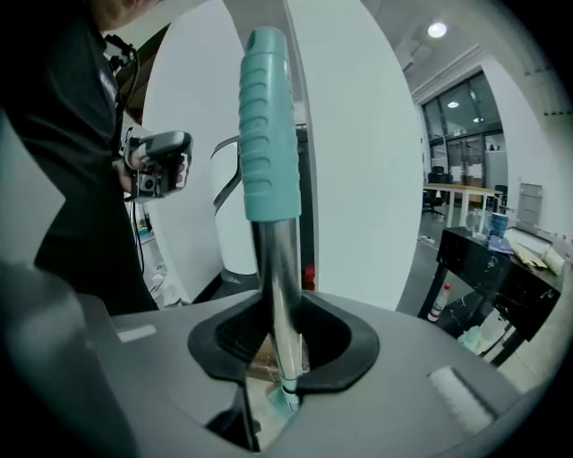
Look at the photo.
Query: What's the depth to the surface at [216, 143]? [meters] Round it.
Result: 1.05m
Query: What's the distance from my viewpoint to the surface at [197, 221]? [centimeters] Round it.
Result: 91cm
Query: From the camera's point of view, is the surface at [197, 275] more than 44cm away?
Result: yes
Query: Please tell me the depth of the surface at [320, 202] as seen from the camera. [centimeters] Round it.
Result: 21cm
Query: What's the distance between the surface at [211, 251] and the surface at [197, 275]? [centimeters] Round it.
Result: 23cm
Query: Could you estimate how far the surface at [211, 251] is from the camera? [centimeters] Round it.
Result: 102cm
